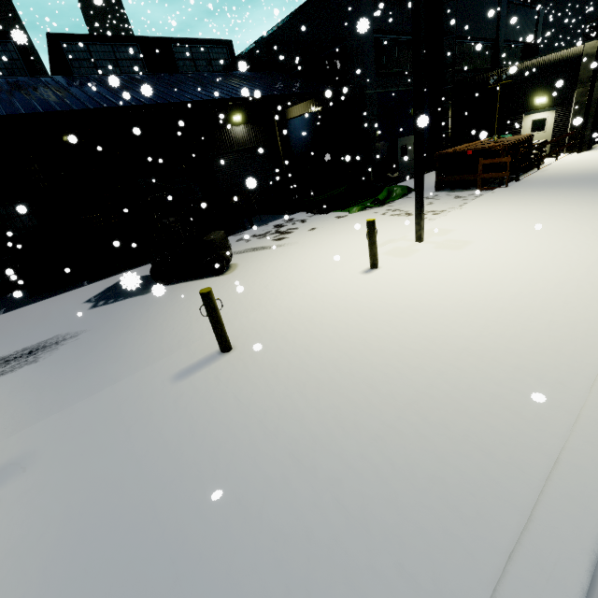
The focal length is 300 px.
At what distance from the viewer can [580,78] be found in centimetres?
1523

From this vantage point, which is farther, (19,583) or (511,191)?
(511,191)

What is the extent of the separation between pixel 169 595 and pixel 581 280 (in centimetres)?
690

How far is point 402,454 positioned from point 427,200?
13.0 m

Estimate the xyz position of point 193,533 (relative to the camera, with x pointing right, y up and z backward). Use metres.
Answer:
(-0.92, -2.06, -2.62)

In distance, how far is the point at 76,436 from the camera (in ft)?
13.0

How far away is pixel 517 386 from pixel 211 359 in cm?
426

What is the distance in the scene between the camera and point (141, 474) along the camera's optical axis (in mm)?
3268

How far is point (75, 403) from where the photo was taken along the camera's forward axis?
16.0ft

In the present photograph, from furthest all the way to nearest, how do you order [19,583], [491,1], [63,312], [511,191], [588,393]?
[491,1], [511,191], [63,312], [588,393], [19,583]

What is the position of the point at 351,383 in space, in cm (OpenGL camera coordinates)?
(69, -110, -390)

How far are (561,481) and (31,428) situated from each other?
626 centimetres

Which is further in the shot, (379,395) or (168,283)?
(168,283)

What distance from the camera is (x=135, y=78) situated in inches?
579

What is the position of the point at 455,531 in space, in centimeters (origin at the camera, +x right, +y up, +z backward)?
(120, -178, -229)

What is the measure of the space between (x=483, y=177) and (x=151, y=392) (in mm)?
14482

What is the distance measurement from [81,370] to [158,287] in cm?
349

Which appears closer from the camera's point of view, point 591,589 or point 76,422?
point 591,589

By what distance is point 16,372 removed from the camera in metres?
6.20

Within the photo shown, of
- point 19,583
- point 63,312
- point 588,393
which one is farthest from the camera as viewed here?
point 63,312

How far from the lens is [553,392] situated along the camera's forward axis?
321 centimetres

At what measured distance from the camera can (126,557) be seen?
2.56m

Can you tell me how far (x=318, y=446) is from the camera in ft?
10.4
